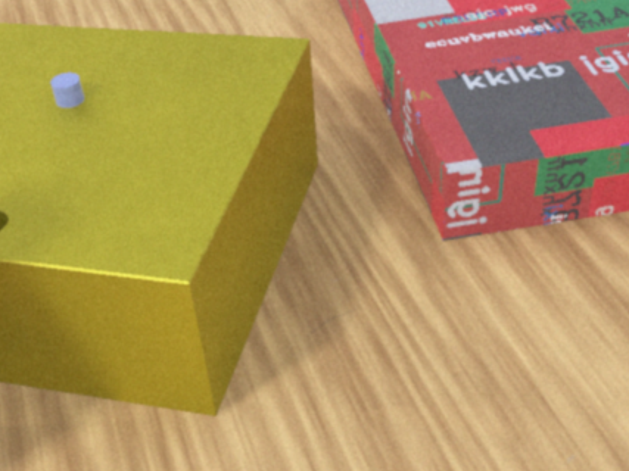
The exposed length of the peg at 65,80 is 0.008 m.
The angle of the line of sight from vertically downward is 51°.
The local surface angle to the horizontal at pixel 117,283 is 89°.
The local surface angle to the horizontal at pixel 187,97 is 0°.
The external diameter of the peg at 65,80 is 0.010 m.
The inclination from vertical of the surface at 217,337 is 0°.
